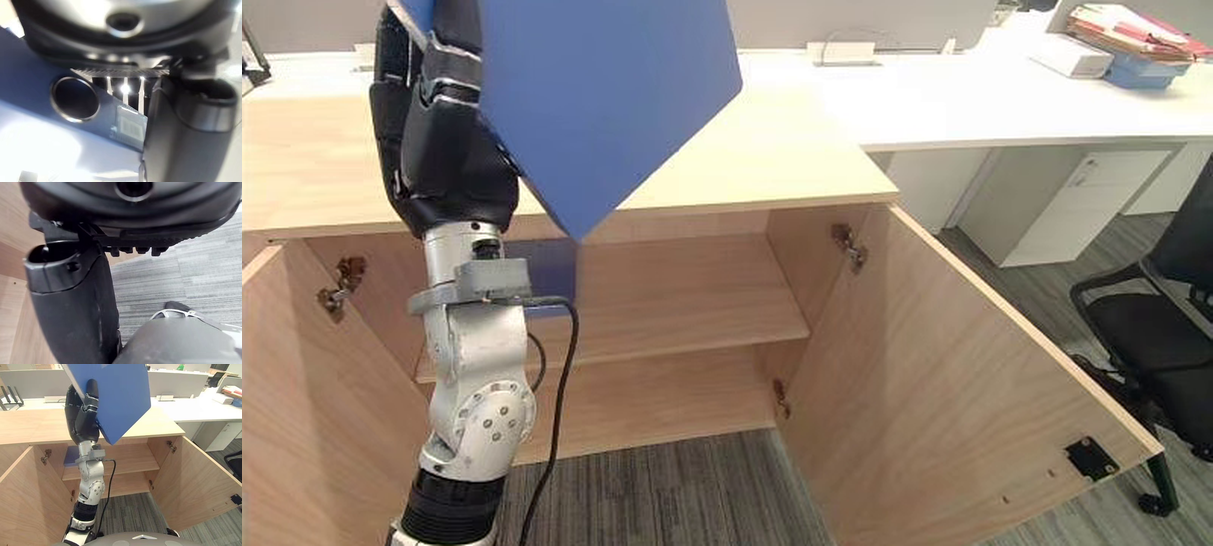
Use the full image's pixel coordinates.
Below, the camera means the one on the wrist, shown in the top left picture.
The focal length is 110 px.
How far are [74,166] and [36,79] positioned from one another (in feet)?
0.182

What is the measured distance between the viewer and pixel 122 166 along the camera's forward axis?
77mm

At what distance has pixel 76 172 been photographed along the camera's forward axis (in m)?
0.076

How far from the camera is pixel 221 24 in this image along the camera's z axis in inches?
1.66

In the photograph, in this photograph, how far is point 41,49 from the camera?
0.166ft

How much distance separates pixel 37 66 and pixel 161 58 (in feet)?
0.197

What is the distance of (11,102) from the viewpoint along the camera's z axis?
42 millimetres

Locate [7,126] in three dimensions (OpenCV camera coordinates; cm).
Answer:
(-5.0, 1.2, 4.7)

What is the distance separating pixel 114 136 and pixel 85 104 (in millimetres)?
25

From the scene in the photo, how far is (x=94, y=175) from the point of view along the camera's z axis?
80mm

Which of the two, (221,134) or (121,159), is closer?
(221,134)

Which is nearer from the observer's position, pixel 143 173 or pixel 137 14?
pixel 137 14

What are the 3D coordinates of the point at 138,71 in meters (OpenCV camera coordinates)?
(0.007, -0.015, 0.062)

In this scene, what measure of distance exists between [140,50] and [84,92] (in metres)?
0.041

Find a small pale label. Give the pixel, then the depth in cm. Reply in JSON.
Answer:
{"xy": [130, 128], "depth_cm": 7.7}

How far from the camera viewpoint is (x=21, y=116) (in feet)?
0.147

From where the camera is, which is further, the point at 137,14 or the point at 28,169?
the point at 28,169

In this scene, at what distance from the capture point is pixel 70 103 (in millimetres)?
60
